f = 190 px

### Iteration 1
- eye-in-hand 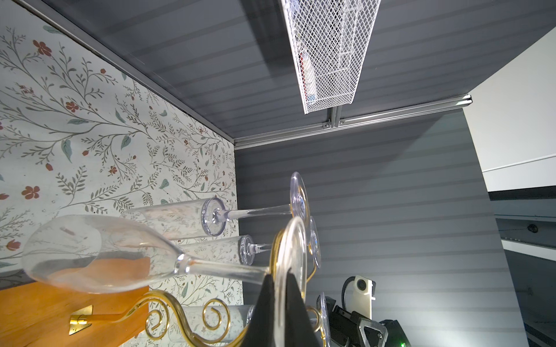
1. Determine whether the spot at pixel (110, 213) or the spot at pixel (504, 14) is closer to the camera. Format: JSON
{"answer": "spot at pixel (110, 213)"}
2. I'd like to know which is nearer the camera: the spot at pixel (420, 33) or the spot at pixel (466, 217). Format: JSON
{"answer": "spot at pixel (420, 33)"}
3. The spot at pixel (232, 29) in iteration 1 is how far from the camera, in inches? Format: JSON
{"answer_in": 15.0}
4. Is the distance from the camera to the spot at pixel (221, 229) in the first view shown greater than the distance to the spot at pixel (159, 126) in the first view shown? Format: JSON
{"answer": false}

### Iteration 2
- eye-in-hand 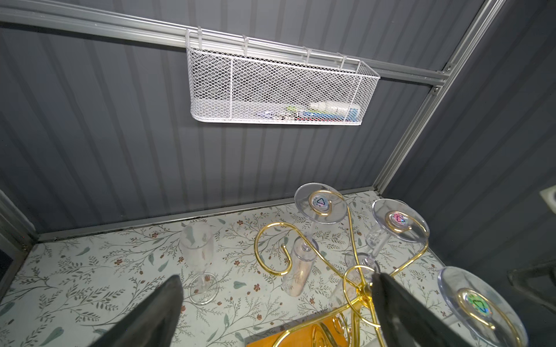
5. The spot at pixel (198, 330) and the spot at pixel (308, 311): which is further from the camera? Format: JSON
{"answer": "spot at pixel (308, 311)"}

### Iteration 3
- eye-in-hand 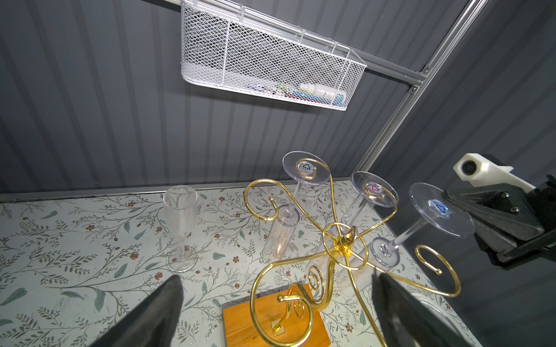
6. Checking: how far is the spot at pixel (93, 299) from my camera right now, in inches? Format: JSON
{"answer_in": 14.6}
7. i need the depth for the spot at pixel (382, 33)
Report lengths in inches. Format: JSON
{"answer_in": 21.5}
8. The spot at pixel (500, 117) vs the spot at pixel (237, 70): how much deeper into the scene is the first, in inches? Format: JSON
{"answer_in": 7.0}

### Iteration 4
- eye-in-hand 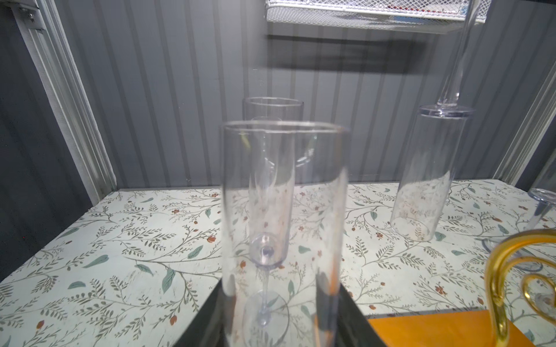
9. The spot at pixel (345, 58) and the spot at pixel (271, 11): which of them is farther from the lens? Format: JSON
{"answer": "spot at pixel (345, 58)"}
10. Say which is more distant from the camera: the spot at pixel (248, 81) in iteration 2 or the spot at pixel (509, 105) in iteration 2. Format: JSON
{"answer": "spot at pixel (509, 105) in iteration 2"}
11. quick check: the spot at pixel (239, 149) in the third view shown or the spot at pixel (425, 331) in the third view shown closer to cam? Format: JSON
{"answer": "spot at pixel (425, 331) in the third view shown"}
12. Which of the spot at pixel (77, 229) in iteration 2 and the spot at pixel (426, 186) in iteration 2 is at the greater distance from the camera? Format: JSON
{"answer": "spot at pixel (426, 186) in iteration 2"}
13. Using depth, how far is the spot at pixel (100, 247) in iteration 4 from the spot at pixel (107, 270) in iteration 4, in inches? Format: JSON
{"answer_in": 2.4}
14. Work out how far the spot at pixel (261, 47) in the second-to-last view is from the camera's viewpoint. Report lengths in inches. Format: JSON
{"answer_in": 14.0}
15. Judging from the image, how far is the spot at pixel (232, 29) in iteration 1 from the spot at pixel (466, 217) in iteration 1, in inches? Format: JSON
{"answer_in": 36.1}
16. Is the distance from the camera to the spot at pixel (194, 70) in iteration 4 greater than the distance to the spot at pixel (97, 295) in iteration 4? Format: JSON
{"answer": true}
